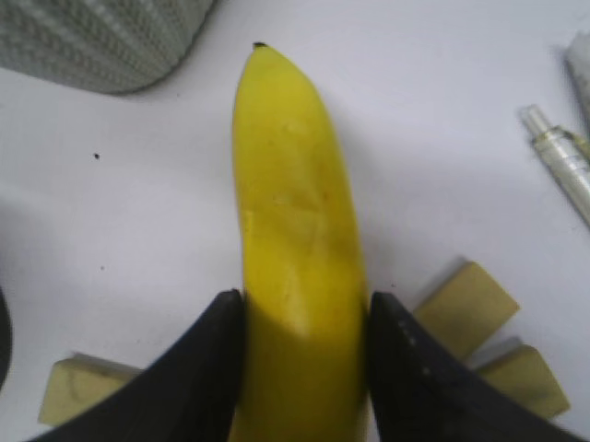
estimated depth of the surface at 159,149: 179 mm.
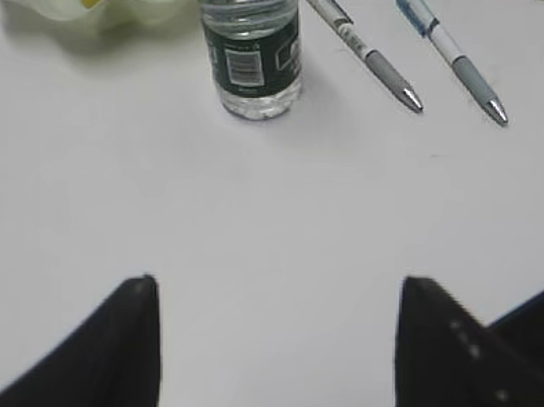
estimated depth of the surface at 388,175: 411 mm.
